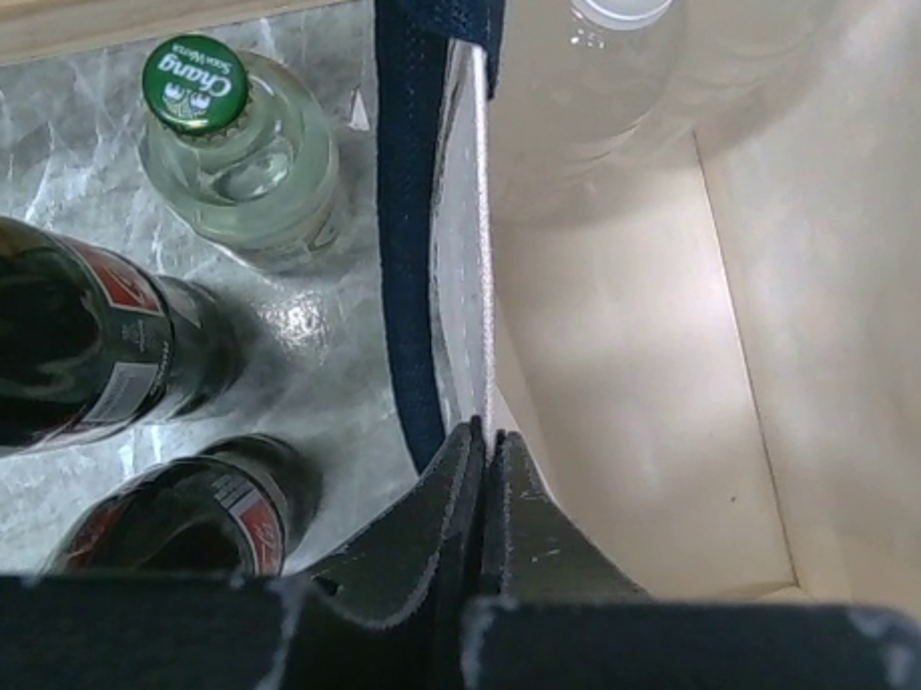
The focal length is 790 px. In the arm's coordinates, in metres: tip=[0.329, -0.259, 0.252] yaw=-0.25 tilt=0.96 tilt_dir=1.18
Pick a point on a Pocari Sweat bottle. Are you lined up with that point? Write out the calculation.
Pocari Sweat bottle: at (596, 17)
Where the gripper would land if lowered straight down: (417, 419)
Offset right in the image ~ 0.031 m
Offset up in the image ~ 0.108 m
Image right, in the arm's axes = (cos(yaw), sin(yaw)) = (cos(-0.25), sin(-0.25)) = (0.969, -0.247)
Image up, in the arm's axes = (-sin(yaw), cos(yaw)) = (0.247, 0.969)
Move = offset right * image right + offset up * image up = 0.031 * (0.969, -0.247) + 0.108 * (0.247, 0.969) = (0.057, 0.097) m
Goal = tip + move = (0.329, -0.259) + (0.057, 0.097) = (0.386, -0.162) m
Distance to move = sqrt(0.057**2 + 0.097**2) = 0.113 m
Lined up (within 0.02 m)? 0.113 >= 0.02, so no
